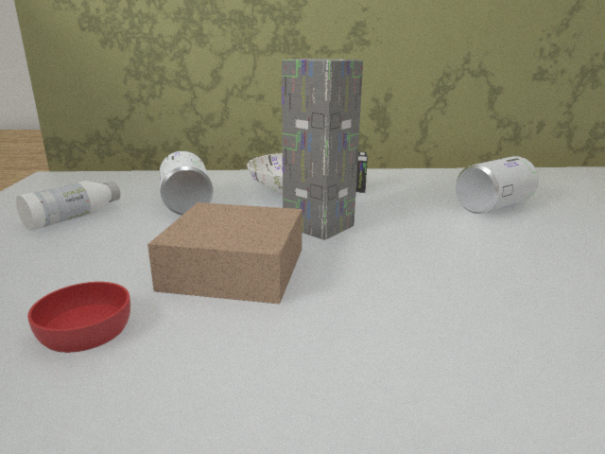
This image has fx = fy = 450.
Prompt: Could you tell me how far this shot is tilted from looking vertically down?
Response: 68°

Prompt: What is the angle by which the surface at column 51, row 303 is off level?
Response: 85°

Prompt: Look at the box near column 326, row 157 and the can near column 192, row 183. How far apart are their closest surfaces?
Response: 4.6 in

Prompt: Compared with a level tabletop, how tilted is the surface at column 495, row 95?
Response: 90°

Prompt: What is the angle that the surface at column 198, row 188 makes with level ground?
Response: 90°

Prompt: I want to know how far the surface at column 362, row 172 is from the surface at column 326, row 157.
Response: 9.0 in

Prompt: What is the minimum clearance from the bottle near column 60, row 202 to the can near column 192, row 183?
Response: 2.3 in

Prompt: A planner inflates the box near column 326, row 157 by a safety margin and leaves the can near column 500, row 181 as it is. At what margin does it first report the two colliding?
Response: 7.2 in

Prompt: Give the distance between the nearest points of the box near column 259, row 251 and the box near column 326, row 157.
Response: 1.7 in

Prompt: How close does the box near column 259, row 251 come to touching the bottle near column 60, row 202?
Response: 7.4 in

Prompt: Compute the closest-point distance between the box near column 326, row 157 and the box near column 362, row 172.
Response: 5.1 in

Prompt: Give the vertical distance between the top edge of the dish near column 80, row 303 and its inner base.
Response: 0.8 in

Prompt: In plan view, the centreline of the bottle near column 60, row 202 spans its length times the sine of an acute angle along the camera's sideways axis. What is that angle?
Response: 38°

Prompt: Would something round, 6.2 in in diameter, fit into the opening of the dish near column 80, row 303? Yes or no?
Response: no

